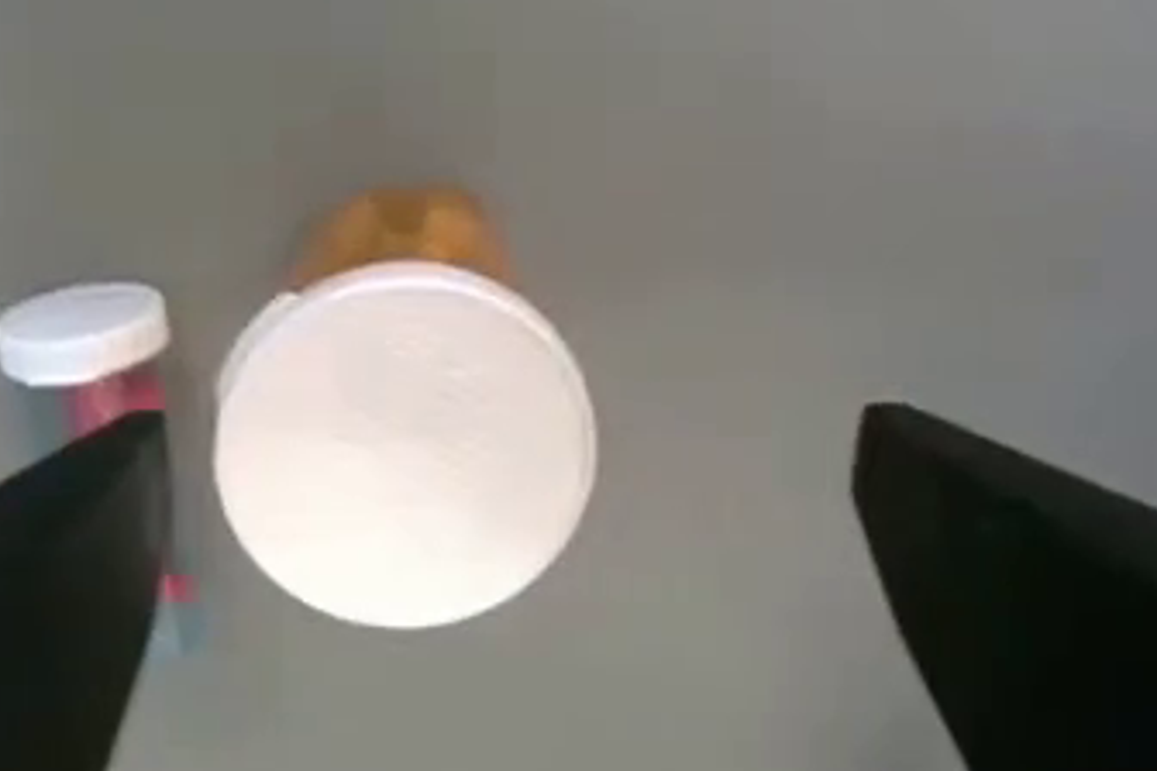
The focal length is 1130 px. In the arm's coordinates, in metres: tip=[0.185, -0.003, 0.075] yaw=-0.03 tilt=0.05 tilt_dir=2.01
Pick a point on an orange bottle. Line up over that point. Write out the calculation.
Orange bottle: at (397, 431)
Going straight down, the gripper lands at: (526, 386)
Error right in the image: about -0.015 m
Error up in the image: about -0.005 m
Image right, in the arm's axes = (cos(yaw), sin(yaw)) = (cos(-0.03), sin(-0.03)) = (1.000, -0.030)
Image up, in the arm's axes = (-sin(yaw), cos(yaw)) = (0.030, 1.000)
Move = error right * image right + error up * image up = -0.015 * (1.000, -0.030) + (-0.005) * (0.030, 1.000) = (-0.015, -0.005) m
Goal = tip + move = (0.185, -0.003) + (-0.015, -0.005) = (0.170, -0.008) m
Distance to move = sqrt((-0.015)^2 + (-0.005)^2) = 0.016 m
Already lined up (within 0.02 m)? 0.016 < 0.02, so yes
